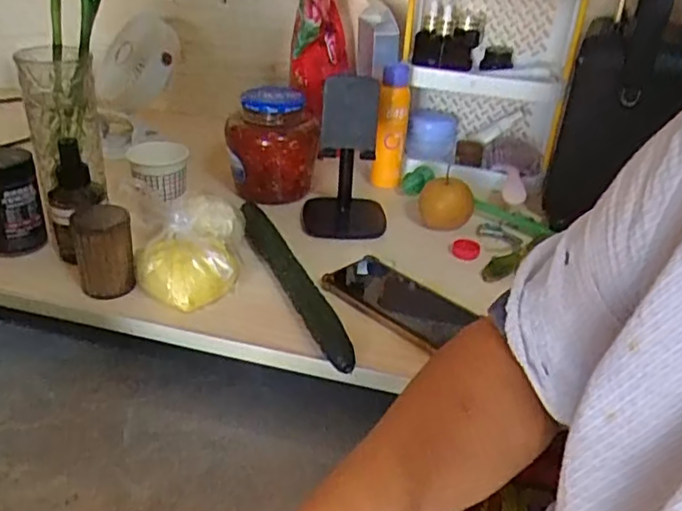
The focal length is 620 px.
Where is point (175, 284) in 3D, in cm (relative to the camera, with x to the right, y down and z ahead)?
(-16.1, 2.8, 60.2)

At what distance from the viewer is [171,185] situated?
0.75 m

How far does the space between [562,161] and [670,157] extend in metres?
0.54

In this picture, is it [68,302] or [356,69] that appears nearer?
[68,302]

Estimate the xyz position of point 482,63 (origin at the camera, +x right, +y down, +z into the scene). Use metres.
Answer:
(0.217, -0.295, 0.949)

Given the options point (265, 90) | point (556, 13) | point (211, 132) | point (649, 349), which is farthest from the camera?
point (211, 132)

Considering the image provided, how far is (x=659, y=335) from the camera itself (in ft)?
0.72

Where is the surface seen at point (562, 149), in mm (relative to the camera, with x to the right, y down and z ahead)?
(274, -131, 765)

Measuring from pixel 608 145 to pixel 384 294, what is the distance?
45.0 centimetres

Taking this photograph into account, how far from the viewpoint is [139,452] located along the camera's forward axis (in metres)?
0.55

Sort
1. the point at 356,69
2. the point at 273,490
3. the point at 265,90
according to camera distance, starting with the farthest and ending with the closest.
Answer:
1. the point at 356,69
2. the point at 265,90
3. the point at 273,490

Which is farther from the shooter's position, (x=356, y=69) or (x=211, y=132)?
(x=211, y=132)

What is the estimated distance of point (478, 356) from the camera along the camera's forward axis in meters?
0.37

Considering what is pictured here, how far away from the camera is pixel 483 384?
0.35m

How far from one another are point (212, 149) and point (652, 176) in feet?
3.32

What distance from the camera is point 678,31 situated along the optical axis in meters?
0.69

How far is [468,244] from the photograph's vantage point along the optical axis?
753 millimetres

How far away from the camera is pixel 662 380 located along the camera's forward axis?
22.2 centimetres

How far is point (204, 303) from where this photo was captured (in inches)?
24.33

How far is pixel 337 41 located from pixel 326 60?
1.38 inches

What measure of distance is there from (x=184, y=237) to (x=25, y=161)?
0.20 m

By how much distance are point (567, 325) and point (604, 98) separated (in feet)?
1.71

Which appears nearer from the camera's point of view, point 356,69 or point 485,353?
point 485,353
